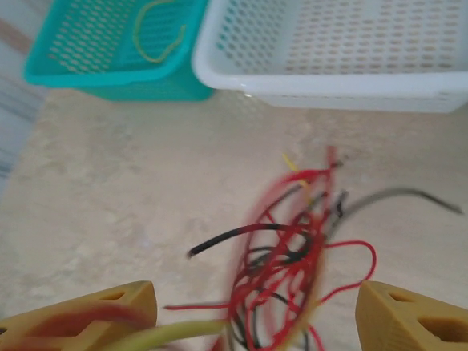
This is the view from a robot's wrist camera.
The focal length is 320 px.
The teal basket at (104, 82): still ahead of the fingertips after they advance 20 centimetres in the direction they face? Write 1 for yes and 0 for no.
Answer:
1
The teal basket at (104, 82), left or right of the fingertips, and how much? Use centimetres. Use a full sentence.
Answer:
Lining my fingers up with the teal basket at (104, 82) takes a sideways move of 16.4 centimetres to the left.
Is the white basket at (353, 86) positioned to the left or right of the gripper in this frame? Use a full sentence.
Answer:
To center on the white basket at (353, 86), the arm must translate right.
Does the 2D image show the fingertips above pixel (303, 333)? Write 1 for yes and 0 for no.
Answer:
1.
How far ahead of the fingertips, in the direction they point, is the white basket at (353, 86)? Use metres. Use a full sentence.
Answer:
The fingertips would draw level with the white basket at (353, 86) after a forward move of 0.160 metres.
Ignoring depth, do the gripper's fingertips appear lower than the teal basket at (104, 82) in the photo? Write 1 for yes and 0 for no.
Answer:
1.
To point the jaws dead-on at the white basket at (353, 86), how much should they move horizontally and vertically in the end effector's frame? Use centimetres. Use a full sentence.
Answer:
To center the white basket at (353, 86) on the tool axis, the gripper moves 6.7 centimetres to the right and 3.3 centimetres up.
